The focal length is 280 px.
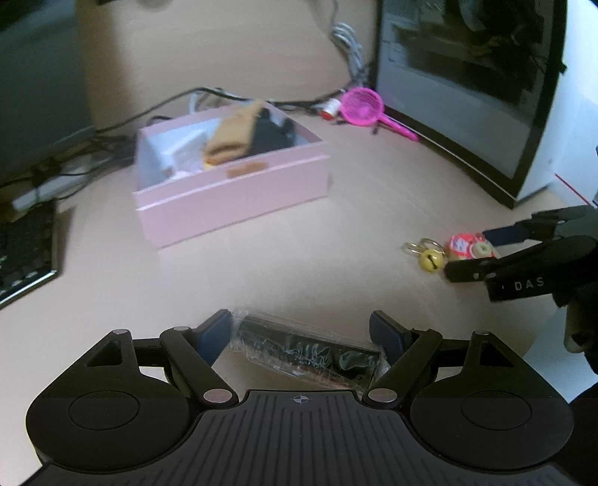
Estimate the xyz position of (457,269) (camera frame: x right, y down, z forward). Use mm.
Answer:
(134, 18, 209)

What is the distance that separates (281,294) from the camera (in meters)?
0.227

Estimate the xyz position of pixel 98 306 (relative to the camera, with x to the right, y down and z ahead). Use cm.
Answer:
(-18.6, 5.4, 20.9)

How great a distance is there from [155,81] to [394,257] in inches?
18.40

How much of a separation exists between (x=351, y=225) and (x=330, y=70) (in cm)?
40.4

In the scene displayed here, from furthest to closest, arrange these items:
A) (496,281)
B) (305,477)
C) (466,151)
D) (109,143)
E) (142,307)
1. (109,143)
2. (466,151)
3. (142,307)
4. (496,281)
5. (305,477)

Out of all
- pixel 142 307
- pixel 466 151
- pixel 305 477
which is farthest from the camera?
pixel 466 151

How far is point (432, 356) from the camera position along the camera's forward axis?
7.7 centimetres

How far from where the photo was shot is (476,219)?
297mm

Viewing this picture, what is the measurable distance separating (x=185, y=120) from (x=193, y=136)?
4.3 centimetres

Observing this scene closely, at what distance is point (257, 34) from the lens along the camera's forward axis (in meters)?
0.393

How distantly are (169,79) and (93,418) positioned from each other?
20.11 inches

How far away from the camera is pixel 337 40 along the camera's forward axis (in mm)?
441

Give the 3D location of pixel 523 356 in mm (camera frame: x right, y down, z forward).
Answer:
(197, 95, 173)

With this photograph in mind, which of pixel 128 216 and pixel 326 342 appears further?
pixel 128 216

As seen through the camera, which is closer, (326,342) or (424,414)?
(424,414)

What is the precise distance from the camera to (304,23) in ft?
1.329

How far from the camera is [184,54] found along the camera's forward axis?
368mm

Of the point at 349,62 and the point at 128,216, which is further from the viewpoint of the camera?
the point at 349,62

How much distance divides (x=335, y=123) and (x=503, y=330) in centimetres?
43.7

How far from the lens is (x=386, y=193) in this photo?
32.8cm

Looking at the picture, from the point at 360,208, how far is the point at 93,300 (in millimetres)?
296

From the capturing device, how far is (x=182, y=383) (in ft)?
0.221
